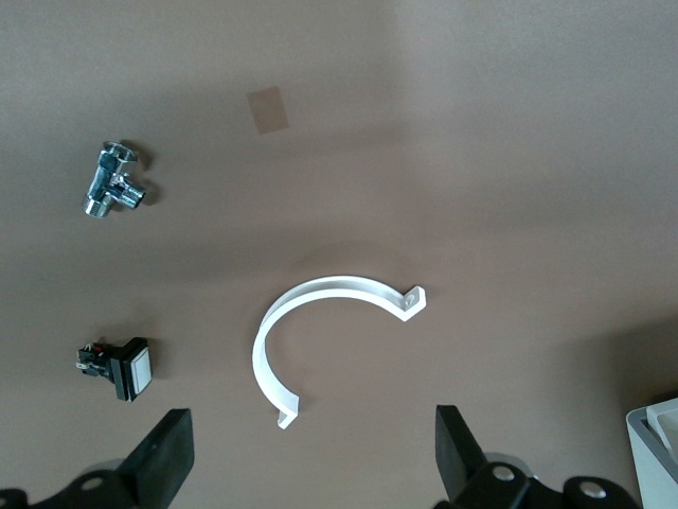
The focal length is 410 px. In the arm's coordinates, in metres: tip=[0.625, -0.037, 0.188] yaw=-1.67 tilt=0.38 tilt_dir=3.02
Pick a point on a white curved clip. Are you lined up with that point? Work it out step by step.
White curved clip: at (344, 286)
Going straight down, the gripper lands at: (330, 227)
Error right in the image ≈ 0.011 m
Error up in the image ≈ -0.051 m
Image right, in the arm's axes = (cos(yaw), sin(yaw)) = (cos(-1.67), sin(-1.67)) = (-0.099, -0.995)
Image up, in the arm's axes = (-sin(yaw), cos(yaw)) = (0.995, -0.099)
Move = error right × image right + error up × image up = 0.011 × (-0.099, -0.995) + (-0.051) × (0.995, -0.099) = (-0.052, -0.006) m
Target = tip + move = (0.625, -0.037) + (-0.052, -0.006) = (0.573, -0.043) m
Length of the move = √((-0.052)² + (-0.006)²) = 0.052 m
Lined up (within 0.02 m)? 0.052 ≥ 0.02, so no
